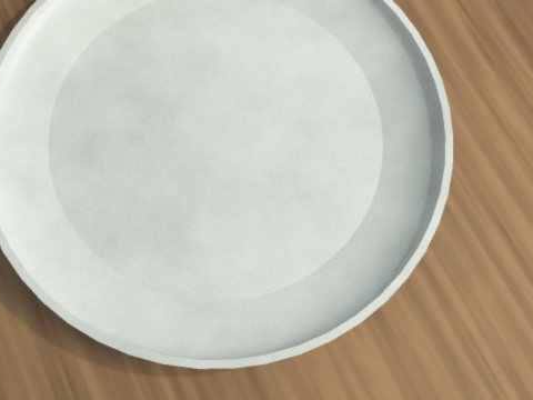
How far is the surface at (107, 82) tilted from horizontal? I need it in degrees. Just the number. 0
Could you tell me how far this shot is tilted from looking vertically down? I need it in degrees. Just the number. 18
